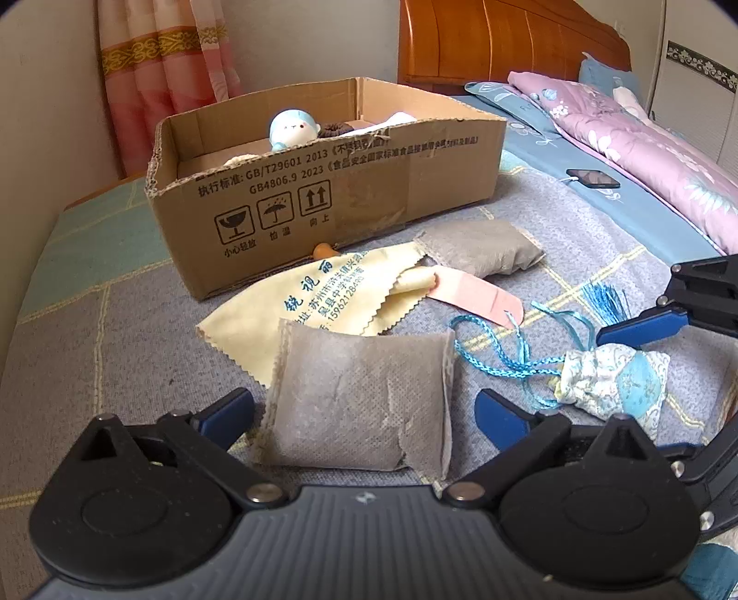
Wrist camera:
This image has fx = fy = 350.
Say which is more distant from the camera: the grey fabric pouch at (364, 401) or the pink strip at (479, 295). pink strip
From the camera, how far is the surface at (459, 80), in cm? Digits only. 101.6
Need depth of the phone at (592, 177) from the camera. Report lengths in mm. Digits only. 612
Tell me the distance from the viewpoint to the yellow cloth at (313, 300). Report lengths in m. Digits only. 0.177
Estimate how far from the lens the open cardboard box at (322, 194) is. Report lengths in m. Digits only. 0.187
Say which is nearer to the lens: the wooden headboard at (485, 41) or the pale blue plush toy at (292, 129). pale blue plush toy
